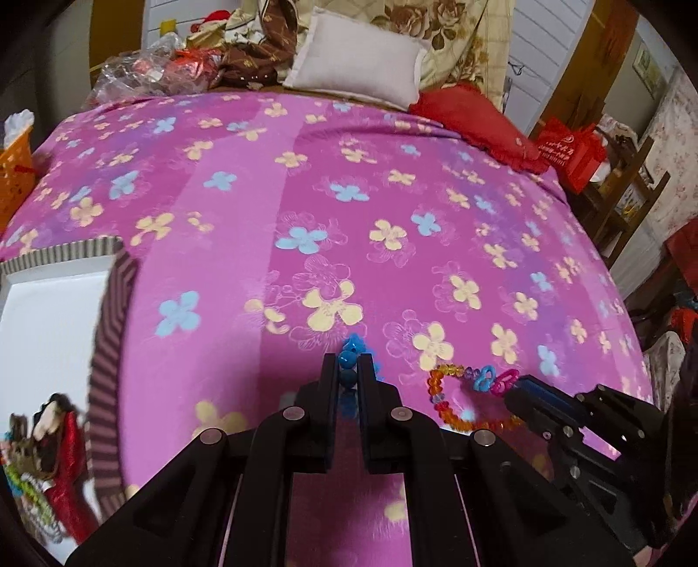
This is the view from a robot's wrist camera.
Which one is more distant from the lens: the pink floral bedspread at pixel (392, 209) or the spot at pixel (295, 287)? the pink floral bedspread at pixel (392, 209)
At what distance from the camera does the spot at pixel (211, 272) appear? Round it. 19 cm
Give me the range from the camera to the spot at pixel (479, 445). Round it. 6 cm
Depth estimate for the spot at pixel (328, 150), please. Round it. 34 cm
